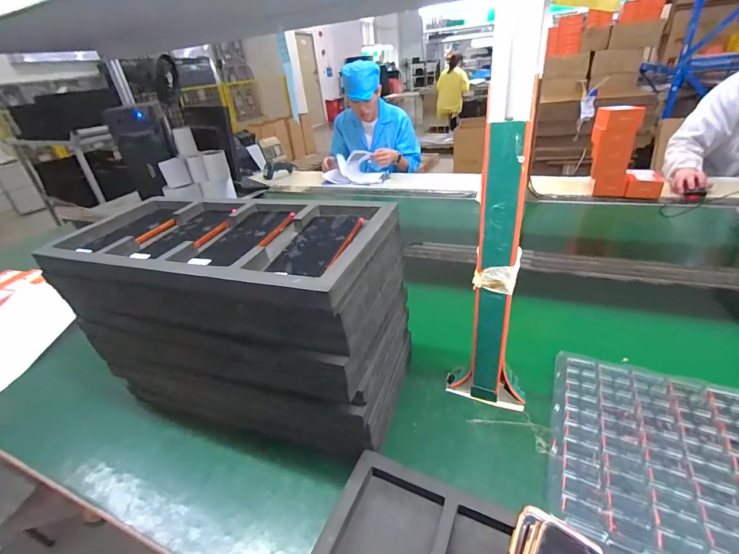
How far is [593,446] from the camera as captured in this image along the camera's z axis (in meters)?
0.49

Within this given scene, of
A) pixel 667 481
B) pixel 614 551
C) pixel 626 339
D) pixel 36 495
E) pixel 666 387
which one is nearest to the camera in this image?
pixel 614 551

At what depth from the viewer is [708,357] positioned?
3.500 feet

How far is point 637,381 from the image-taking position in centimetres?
56.9

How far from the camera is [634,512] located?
0.42m

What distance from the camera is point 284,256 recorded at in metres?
0.42

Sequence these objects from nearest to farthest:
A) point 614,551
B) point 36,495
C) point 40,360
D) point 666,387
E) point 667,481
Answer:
point 614,551 < point 667,481 < point 666,387 < point 40,360 < point 36,495

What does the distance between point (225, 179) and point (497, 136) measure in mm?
1460

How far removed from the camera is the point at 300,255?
1.381 ft

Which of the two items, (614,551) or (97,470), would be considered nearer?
(614,551)

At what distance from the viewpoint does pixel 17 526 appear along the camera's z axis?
101.9 centimetres

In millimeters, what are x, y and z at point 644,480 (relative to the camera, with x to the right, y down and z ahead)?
(343, 255, 444)

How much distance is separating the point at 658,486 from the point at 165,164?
1.75 meters

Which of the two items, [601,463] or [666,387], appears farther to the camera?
[666,387]

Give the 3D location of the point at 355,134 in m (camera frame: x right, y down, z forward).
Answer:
(-0.082, -0.849, 2.121)

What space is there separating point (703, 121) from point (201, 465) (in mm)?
2030

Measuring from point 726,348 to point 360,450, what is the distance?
1178mm

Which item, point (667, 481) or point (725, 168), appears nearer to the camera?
point (667, 481)

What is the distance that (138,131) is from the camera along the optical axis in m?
1.40

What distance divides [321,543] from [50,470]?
96.4 centimetres

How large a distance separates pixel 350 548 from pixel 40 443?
94.8 centimetres

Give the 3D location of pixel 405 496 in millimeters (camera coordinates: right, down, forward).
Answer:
(45, 279, 452)

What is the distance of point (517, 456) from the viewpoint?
19.69 inches
